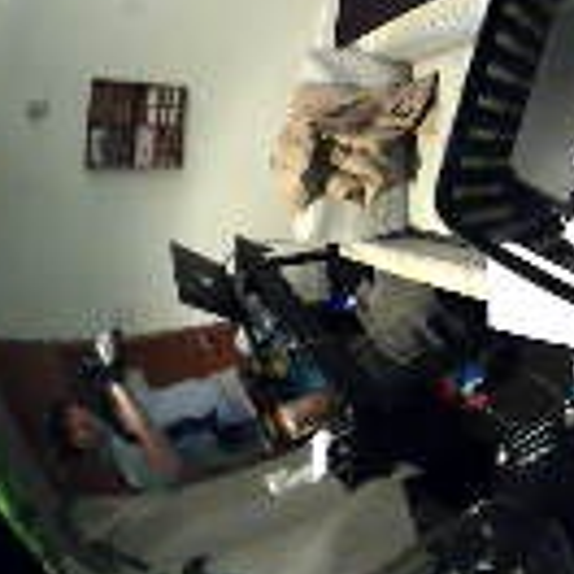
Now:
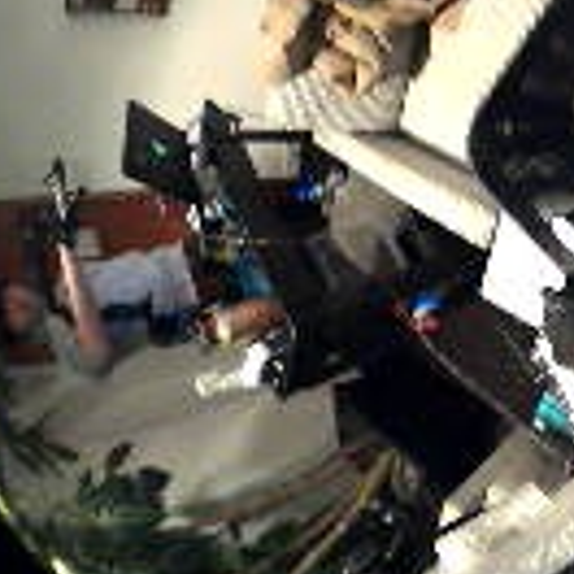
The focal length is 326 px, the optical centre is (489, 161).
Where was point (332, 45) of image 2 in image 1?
[338, 169]
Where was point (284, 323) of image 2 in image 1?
[342, 409]
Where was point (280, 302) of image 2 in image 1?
[334, 389]
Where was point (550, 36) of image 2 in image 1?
[467, 131]
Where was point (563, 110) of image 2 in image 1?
[502, 171]
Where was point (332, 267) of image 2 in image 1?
[376, 365]
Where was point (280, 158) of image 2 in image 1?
[312, 278]
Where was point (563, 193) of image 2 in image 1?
[516, 226]
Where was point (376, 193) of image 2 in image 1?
[402, 289]
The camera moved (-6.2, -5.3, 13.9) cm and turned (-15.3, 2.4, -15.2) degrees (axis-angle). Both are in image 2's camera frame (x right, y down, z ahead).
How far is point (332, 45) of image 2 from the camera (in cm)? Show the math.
Match in image 1: (338, 169)
Lens distortion: too large to triangulate
Estimated depth ≈ 74.8 cm
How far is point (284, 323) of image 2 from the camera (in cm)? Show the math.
Match in image 1: (342, 409)
Lens distortion: too large to triangulate
Estimated depth ≈ 58.8 cm
